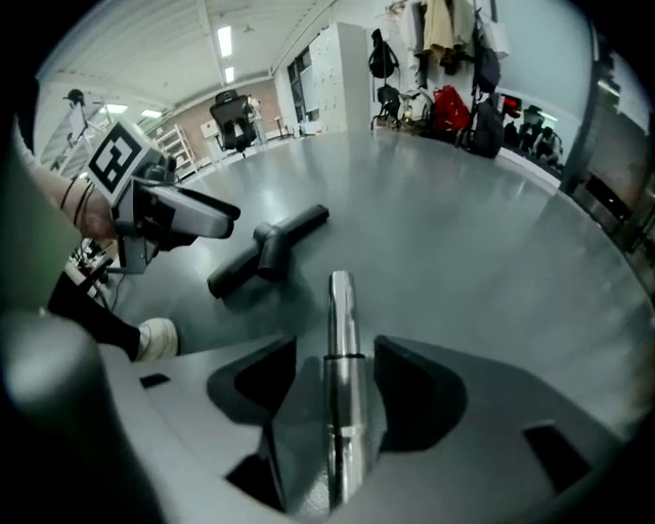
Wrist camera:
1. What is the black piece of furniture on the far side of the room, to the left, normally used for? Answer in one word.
Sitting
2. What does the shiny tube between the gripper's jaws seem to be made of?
Polished metal
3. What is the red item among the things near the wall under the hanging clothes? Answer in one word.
Backpack
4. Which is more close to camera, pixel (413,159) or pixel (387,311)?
pixel (387,311)
